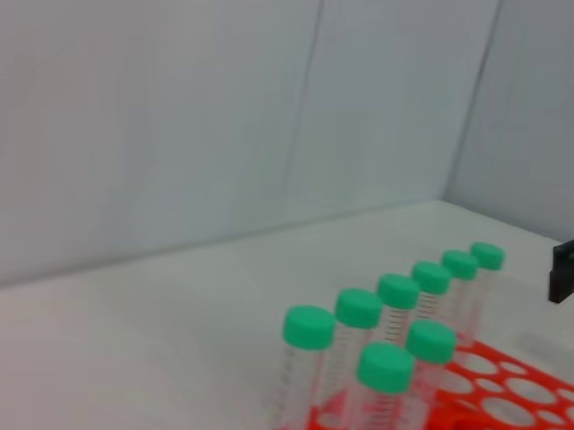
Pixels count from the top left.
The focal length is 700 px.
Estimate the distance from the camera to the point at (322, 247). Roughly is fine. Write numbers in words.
Seventy-two centimetres.
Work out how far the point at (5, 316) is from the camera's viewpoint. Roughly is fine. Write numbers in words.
Forty-seven centimetres.
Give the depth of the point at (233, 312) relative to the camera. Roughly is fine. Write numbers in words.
Fifty-four centimetres.
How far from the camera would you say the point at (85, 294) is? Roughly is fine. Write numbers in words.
Fifty-two centimetres.
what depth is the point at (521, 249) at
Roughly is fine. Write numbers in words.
Eighty-six centimetres.
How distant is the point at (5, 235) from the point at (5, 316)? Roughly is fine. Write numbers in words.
Six centimetres.
